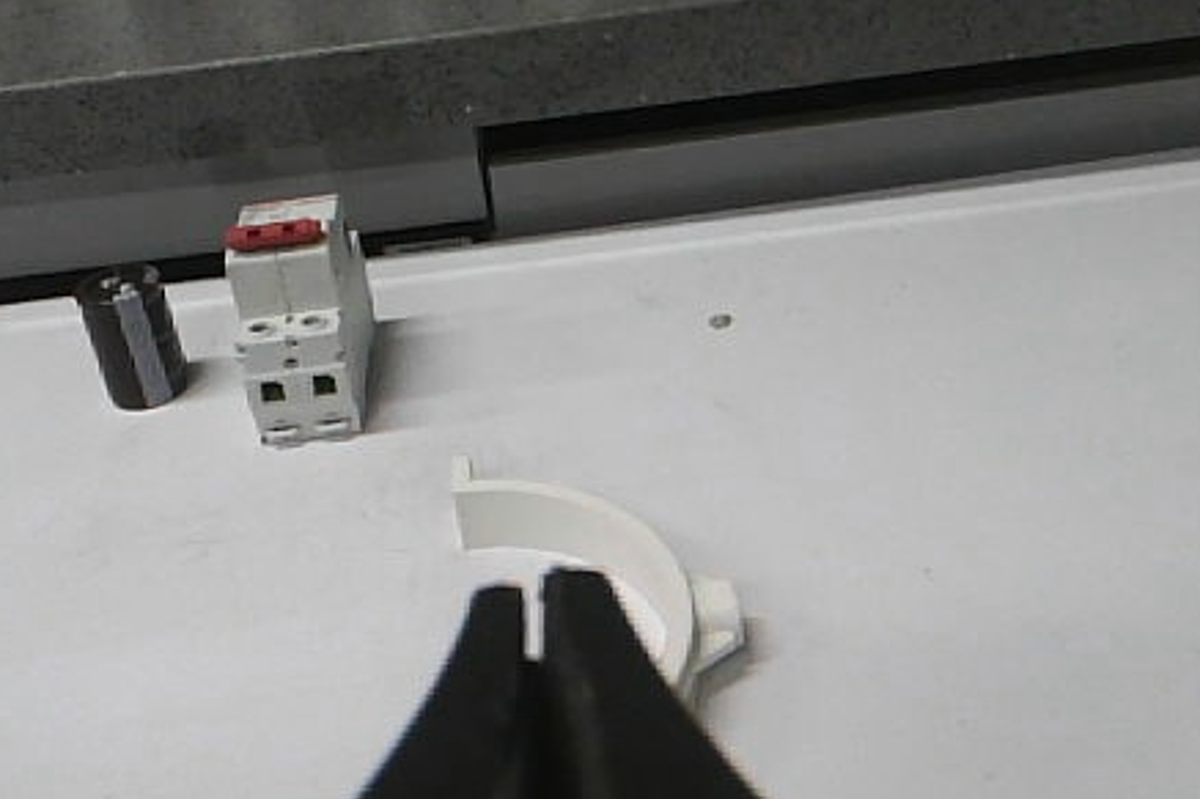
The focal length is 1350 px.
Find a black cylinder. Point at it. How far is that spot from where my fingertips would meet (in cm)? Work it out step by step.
Where the fingertips would meet: pixel (563, 685), depth: about 11.7 cm
Black cylinder: pixel (127, 311), depth: about 47.4 cm
Ahead = object depth - fingertip depth = 47.4 - 11.7 = 35.7 cm
Right of the fingertips: about -14.3 cm
Down from the fingertips: about -3.3 cm
Straight-line distance = sqrt(ahead^2 + right^2 + down^2) = sqrt(35.7^2 + (-14.3)^2 + (-3.3)^2) = 38.6 cm
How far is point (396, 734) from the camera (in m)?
0.343
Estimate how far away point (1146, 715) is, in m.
0.318
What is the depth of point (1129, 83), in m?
0.551
